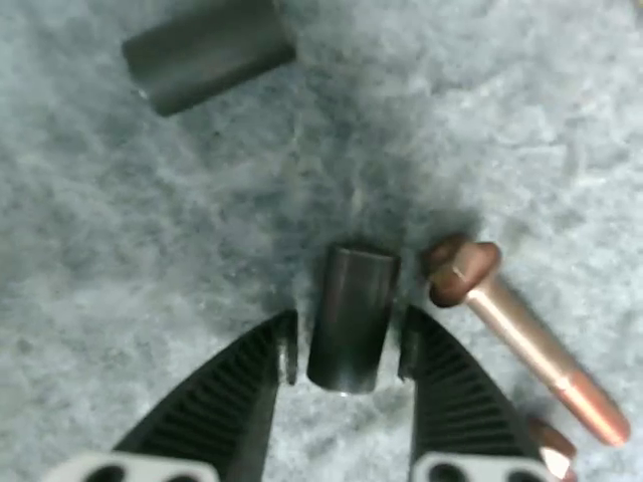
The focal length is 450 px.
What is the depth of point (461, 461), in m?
0.078
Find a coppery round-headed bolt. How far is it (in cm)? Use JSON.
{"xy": [516, 340], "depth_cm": 13.1}
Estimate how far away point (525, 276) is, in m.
0.137
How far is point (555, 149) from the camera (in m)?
0.129
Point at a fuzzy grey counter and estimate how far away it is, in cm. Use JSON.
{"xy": [100, 261], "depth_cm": 13.1}
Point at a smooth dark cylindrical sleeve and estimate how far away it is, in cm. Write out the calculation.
Position in the image: (353, 301)
Endpoints: (337, 392), (366, 247)
Span in pixels = sqrt((366 - 337)**2 + (392 - 247)**2) = 148 px
Actual span ~ 4.2 cm
Depth = focal length * actual span / span in pixels = 450 * 4.2 / 148 = 12.8 cm
